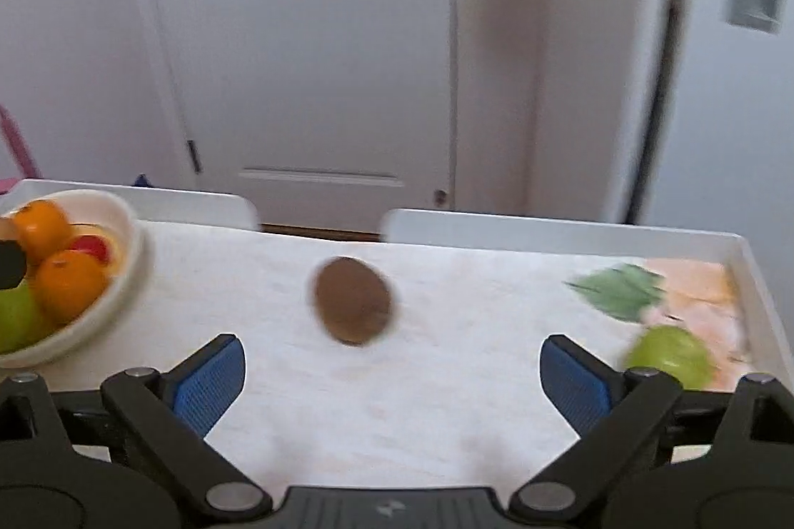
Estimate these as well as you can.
Tell me the width of the brown kiwi at (x=351, y=294) in the real world.
A. 8.3 cm
B. 2.6 cm
C. 4.6 cm
D. 1.5 cm
-> C
Tell me how far into the scene the green fruit at (x=668, y=349) sits, measured from the camera.
A. 138.4 cm
B. 78.9 cm
C. 45.0 cm
D. 25.7 cm
-> D
Given the red fruit at (x=93, y=243) and the brown kiwi at (x=351, y=294), return the one farther from the camera.
A. the red fruit
B. the brown kiwi
-> A
